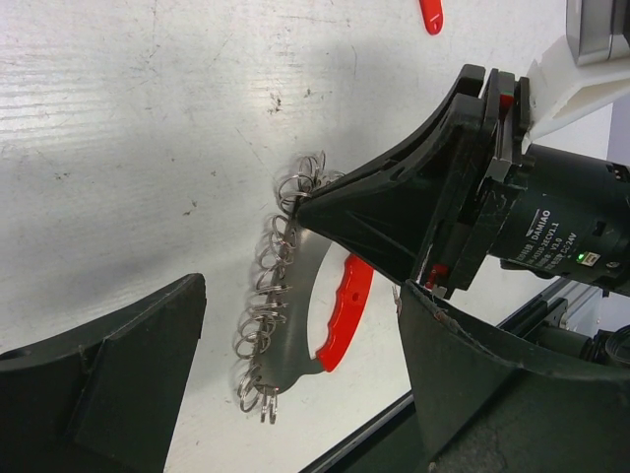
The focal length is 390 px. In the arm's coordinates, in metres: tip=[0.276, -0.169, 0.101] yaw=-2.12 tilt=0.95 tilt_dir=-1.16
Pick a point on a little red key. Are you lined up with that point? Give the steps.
Little red key: at (436, 24)
Going straight down, the gripper lands at: (206, 251)
Error right in the image ≈ 0.193 m
Error up in the image ≈ 0.164 m
Image right, in the arm's axes = (cos(yaw), sin(yaw)) = (cos(-2.12), sin(-2.12)) = (-0.522, -0.853)
Image up, in the arm's axes = (-sin(yaw), cos(yaw)) = (0.853, -0.522)
Move = error right × image right + error up × image up = 0.193 × (-0.522, -0.853) + 0.164 × (0.853, -0.522) = (0.039, -0.250) m
New position = tip + move = (0.276, -0.169) + (0.039, -0.250) = (0.315, -0.419) m
Distance to move = √(0.039² + (-0.250)²) = 0.253 m
Lined up (within 0.02 m)? 0.253 ≥ 0.02, so no
